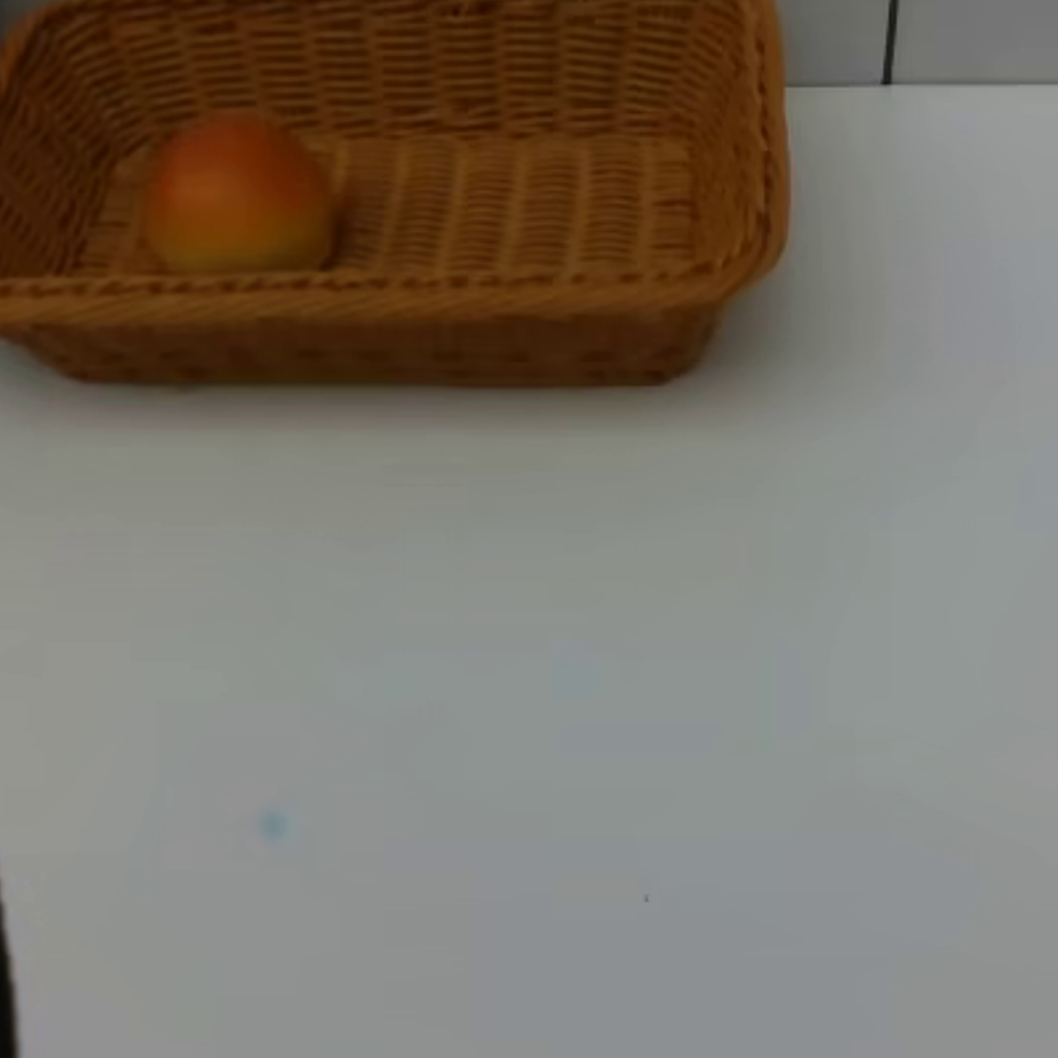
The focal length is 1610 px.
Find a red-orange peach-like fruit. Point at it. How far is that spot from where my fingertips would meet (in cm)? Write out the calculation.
Where the fingertips would meet: at (592, 895), depth ≈ 12.0 cm
Red-orange peach-like fruit: at (239, 197), depth ≈ 56.6 cm
Ahead = object depth - fingertip depth = 56.6 - 12.0 = 44.6 cm
Right of the fingertips ≈ -11.5 cm
Down from the fingertips ≈ -13.4 cm
Total distance = √(ahead² + right² + down²) = √(44.6² + (-11.5)² + (-13.4)²) = 48.0 cm
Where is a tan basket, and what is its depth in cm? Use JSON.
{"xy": [548, 144], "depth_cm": 66.4}
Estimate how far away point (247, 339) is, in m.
0.546
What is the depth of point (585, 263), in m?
0.607
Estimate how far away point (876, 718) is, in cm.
46.7
